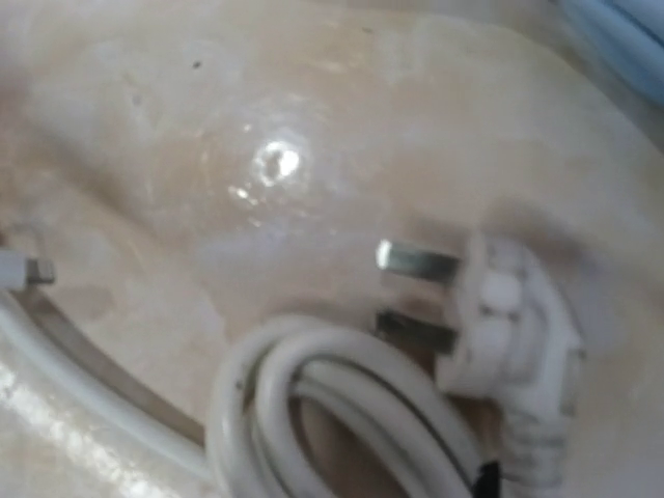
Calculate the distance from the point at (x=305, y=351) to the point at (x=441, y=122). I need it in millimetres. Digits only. 65
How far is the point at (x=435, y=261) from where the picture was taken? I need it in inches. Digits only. 4.8
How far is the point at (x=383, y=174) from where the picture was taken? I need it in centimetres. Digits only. 12.8
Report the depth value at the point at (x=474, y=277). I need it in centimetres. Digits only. 10.3
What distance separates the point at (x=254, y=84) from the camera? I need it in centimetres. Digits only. 13.0
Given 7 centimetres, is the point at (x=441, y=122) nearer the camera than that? Nope
